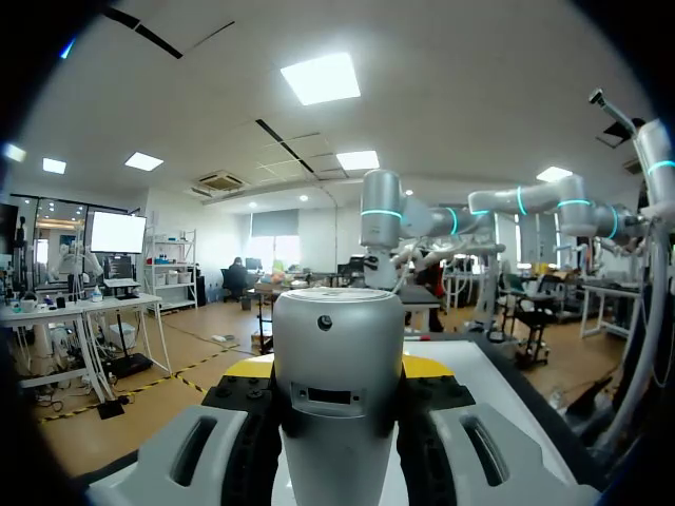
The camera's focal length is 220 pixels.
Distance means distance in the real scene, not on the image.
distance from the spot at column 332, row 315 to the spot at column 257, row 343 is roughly 2.8 m
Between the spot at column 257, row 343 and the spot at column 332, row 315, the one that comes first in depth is the spot at column 332, row 315.
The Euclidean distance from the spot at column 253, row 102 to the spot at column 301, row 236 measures 3.7 m.
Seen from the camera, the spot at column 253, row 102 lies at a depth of 1.7 m.
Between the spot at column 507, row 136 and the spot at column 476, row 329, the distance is 2.5 m.
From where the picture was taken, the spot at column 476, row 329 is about 2.1 m away.
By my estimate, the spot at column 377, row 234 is 0.5 m from the camera.
